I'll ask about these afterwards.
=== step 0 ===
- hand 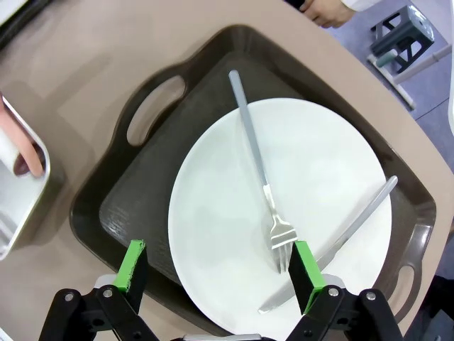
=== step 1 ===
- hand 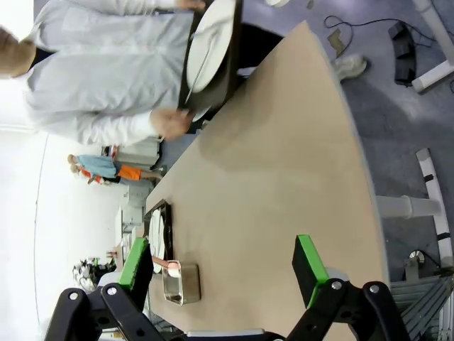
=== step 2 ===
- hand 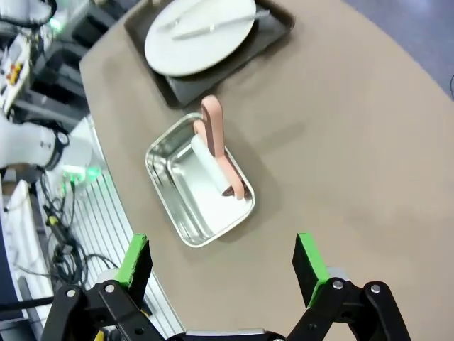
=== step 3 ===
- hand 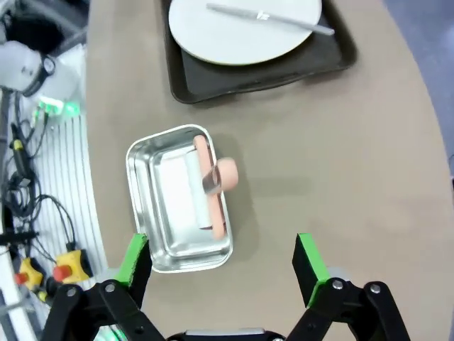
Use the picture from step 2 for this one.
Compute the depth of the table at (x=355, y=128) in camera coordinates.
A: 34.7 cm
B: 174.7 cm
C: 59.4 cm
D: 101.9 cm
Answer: A
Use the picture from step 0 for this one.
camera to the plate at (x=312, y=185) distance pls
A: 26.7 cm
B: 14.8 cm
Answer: A
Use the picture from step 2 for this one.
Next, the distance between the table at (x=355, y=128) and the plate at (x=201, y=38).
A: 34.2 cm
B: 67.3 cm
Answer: A
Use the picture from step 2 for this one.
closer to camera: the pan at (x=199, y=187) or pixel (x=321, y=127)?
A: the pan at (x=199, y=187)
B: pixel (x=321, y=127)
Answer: B
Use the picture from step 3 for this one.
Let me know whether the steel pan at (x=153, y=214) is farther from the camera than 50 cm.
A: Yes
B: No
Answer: B
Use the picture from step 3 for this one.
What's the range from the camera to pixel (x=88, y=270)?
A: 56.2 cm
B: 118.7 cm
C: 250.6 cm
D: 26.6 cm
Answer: A
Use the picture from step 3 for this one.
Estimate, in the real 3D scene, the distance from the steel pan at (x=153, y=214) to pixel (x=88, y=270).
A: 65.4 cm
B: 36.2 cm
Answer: B
